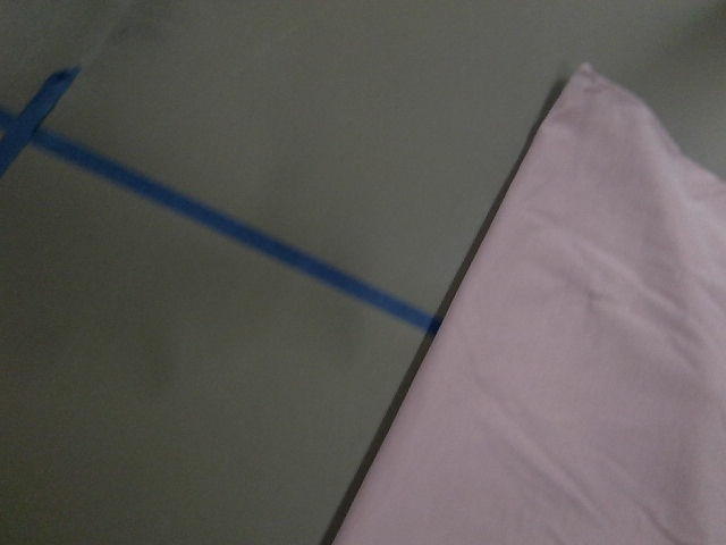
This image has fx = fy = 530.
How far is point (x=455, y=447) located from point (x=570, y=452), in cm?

6.0cm

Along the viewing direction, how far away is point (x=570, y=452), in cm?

25.5cm

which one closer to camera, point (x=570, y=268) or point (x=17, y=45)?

Point (x=17, y=45)

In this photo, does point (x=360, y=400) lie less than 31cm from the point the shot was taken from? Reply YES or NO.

YES

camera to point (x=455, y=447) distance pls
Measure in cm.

24.1cm

